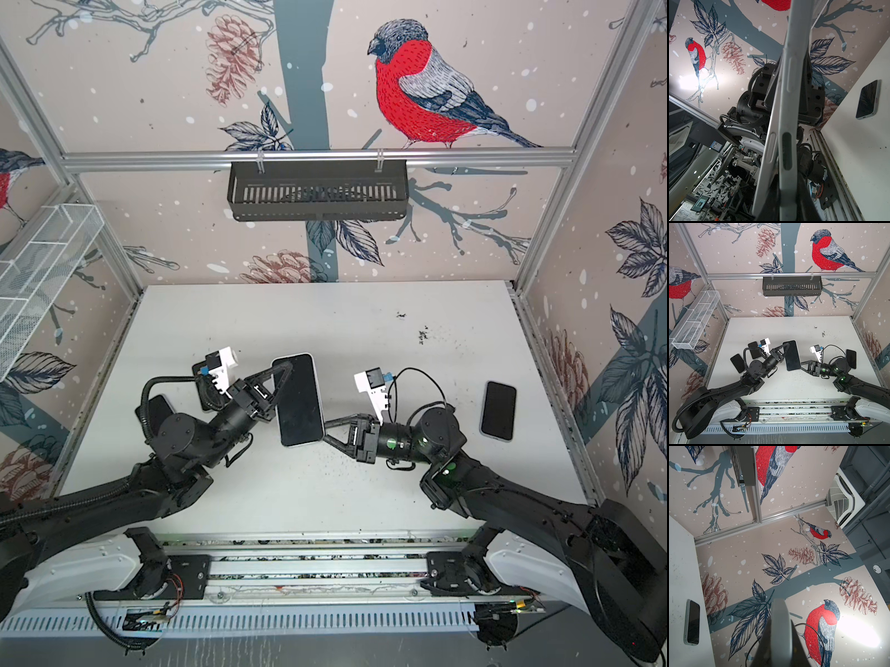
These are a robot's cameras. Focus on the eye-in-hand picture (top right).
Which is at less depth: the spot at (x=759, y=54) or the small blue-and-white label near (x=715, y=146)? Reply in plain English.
Comparing the spot at (x=759, y=54) and the small blue-and-white label near (x=715, y=146), the smaller distance from the camera belongs to the spot at (x=759, y=54).
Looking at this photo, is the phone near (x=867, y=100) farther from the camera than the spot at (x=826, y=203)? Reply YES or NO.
YES
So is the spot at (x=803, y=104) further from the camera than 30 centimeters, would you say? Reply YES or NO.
NO
